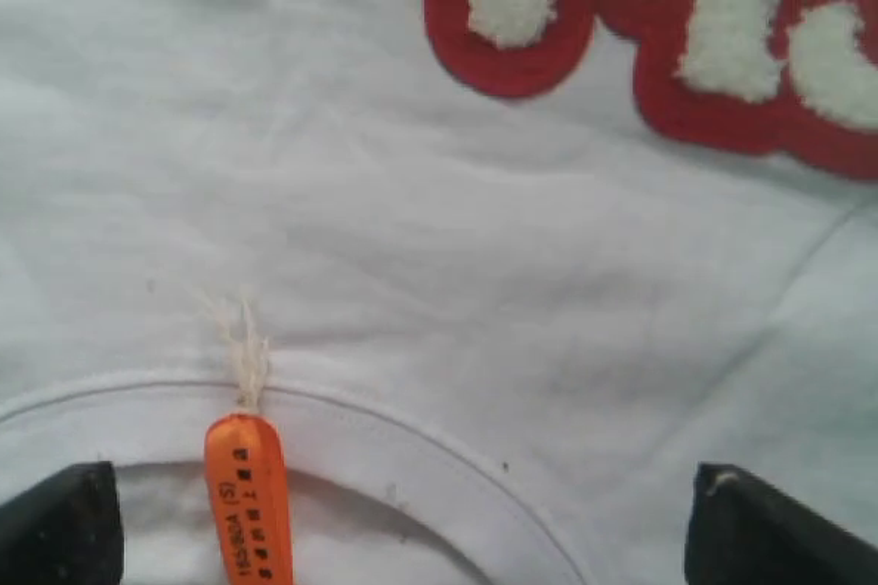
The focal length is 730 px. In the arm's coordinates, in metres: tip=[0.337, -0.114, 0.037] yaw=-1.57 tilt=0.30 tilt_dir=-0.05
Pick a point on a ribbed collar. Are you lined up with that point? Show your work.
Ribbed collar: pixel (405, 451)
Where the gripper would land: (405, 446)
Gap right in the picture ≈ 0.000 m
Gap up in the picture ≈ -0.001 m
Picture right, in the arm's axes = (cos(yaw), sin(yaw)) = (cos(-1.57), sin(-1.57)) = (0.001, -1.000)
Picture up, in the arm's axes = (-sin(yaw), cos(yaw)) = (1.000, 0.001)
Move = gap right × picture right + gap up × picture up = 0.000 × (0.001, -1.000) + (-0.001) × (1.000, 0.001) = (-0.001, 0.000) m
Goal = tip + move = (0.337, -0.114) + (-0.001, 0.000) = (0.336, -0.114) m
Length of the move = √((-0.001)² + 0.000²) = 0.001 m
Lined up (within 0.02 m)? 0.001 < 0.02, so yes
